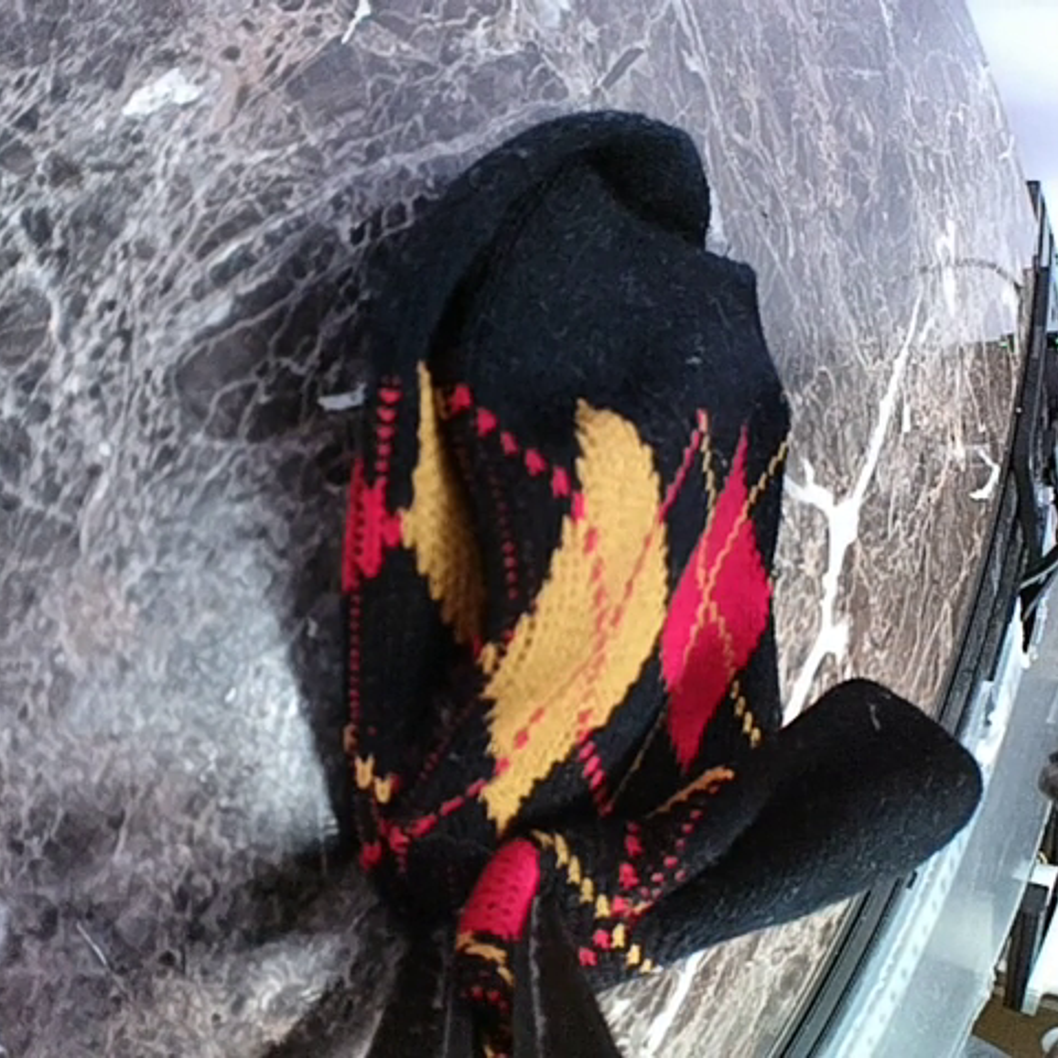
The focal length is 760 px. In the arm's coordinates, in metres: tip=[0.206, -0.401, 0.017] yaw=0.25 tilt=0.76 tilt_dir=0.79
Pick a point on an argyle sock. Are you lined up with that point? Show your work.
Argyle sock: pixel (567, 737)
Going straight down, the gripper lands at: (460, 914)
Error right in the image ≈ 0.008 m
Error up in the image ≈ 0.029 m
Image right, in the arm's axes = (cos(yaw), sin(yaw)) = (cos(0.25), sin(0.25)) = (0.969, 0.247)
Image up, in the arm's axes = (-sin(yaw), cos(yaw)) = (-0.247, 0.969)
Move = error right × image right + error up × image up = 0.008 × (0.969, 0.247) + 0.029 × (-0.247, 0.969) = (0.001, 0.030) m
Goal = tip + move = (0.206, -0.401) + (0.001, 0.030) = (0.207, -0.371) m
Distance to move = √(0.001² + 0.030²) = 0.030 m
Lined up (within 0.02 m)? 0.030 ≥ 0.02, so no
